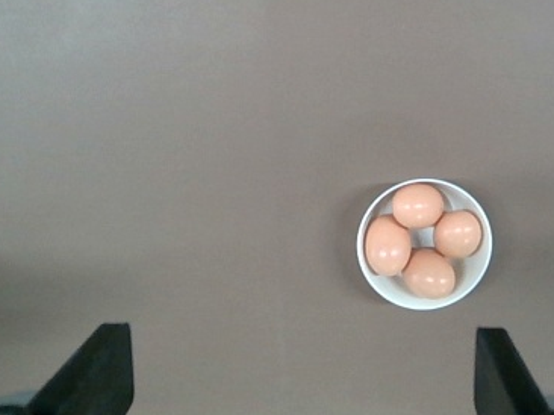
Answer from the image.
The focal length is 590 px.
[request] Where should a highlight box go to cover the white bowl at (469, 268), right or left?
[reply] Right.
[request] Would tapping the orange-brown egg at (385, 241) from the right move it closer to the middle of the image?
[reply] Yes.
